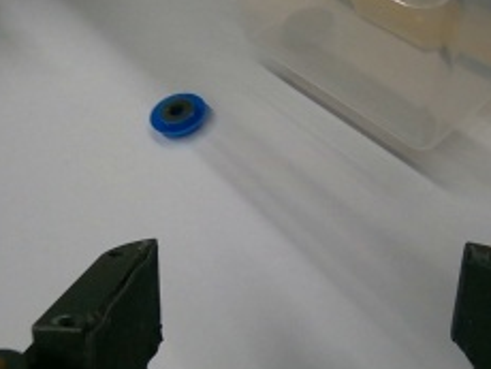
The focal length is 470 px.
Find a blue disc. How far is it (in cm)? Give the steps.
Pixel: (178, 114)
Opposite edges: (154, 128), (203, 103)
Size in pixels = √((203 - 154)² + (128 - 103)²) = 55 px
Actual size ≈ 2.8 cm
Depth = focal length · actual size / size in pixels = 470 · 2.8 / 55 = 23.9 cm
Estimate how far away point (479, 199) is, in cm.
19.0
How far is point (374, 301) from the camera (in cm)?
17.3
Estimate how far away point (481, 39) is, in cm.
16.2
